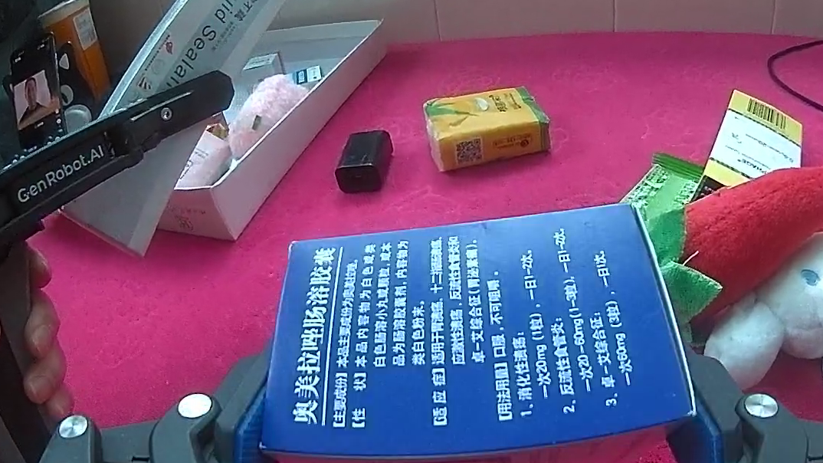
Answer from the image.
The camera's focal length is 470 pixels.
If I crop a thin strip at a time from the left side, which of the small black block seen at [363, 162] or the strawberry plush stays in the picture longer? the strawberry plush
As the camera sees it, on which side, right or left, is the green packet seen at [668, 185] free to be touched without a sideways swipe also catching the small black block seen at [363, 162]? right
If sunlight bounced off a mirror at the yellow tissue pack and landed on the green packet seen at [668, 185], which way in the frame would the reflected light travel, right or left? right
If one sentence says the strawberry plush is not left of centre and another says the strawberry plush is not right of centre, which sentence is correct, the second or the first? the first
